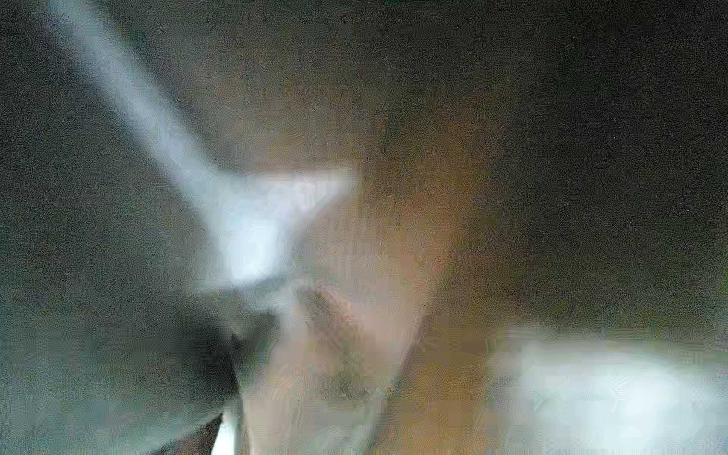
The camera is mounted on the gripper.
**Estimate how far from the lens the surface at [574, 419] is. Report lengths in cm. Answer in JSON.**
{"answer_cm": 6.7}

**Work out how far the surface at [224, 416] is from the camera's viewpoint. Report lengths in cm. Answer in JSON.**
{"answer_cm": 9.7}

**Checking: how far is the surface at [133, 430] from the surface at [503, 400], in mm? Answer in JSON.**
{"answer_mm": 103}

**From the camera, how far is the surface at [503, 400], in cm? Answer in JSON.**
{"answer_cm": 7.1}

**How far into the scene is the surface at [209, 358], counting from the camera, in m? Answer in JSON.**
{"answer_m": 0.080}

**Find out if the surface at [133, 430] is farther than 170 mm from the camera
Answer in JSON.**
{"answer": false}

